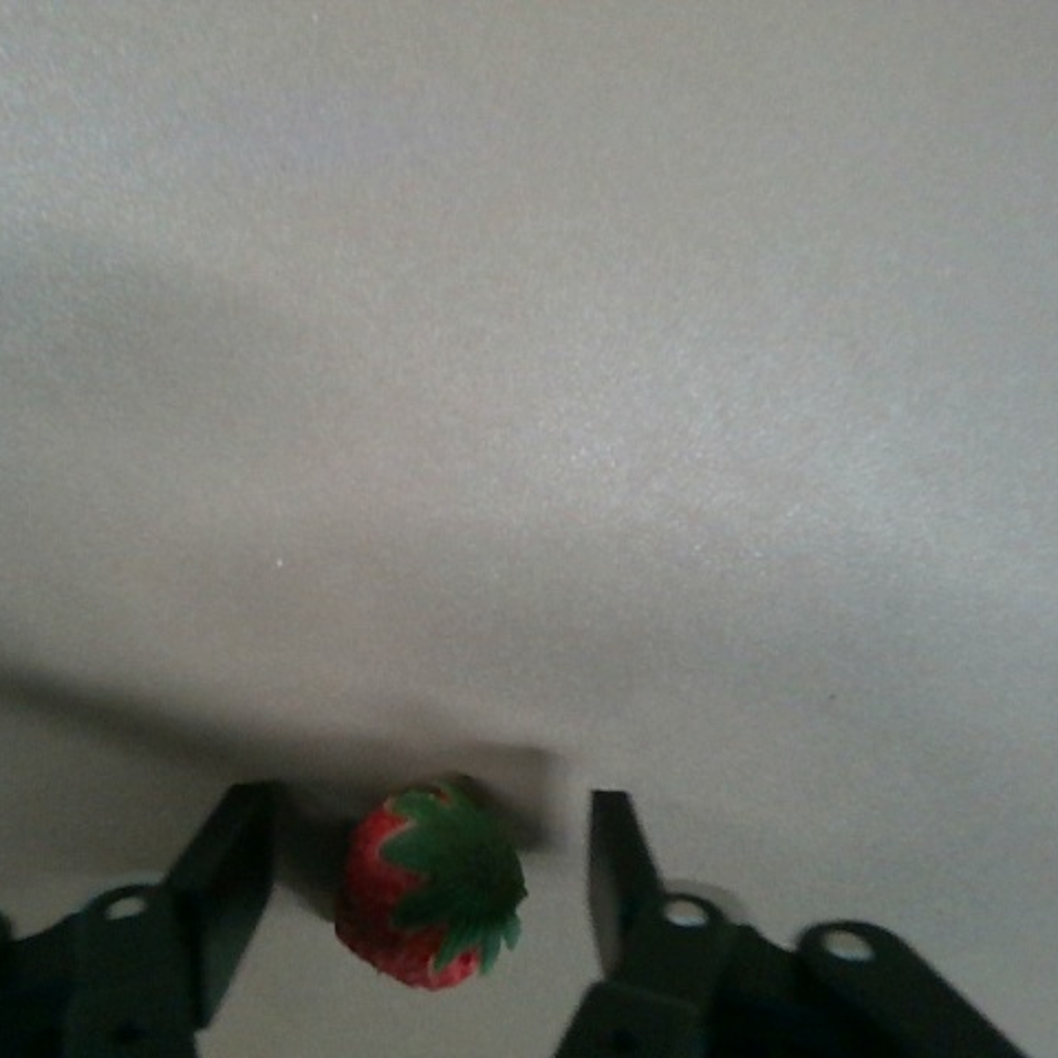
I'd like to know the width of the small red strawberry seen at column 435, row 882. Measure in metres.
0.032 m
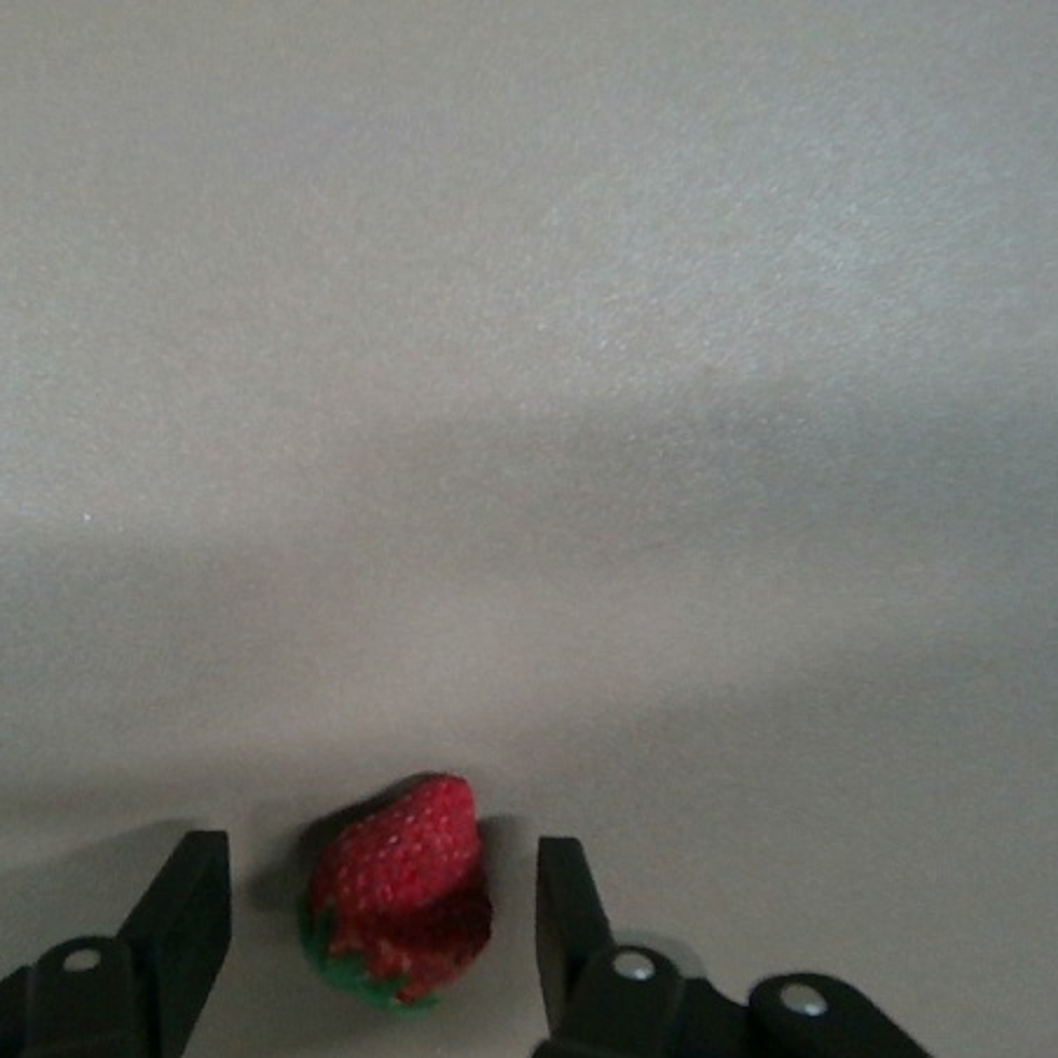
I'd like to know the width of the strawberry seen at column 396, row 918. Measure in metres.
0.034 m
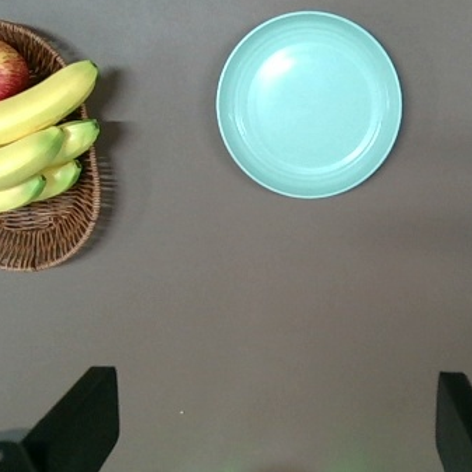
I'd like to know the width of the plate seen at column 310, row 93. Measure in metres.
0.199 m
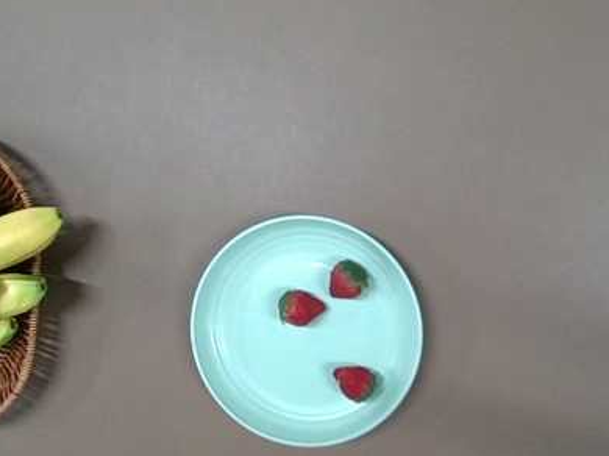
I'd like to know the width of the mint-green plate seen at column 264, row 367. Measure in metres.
0.199 m
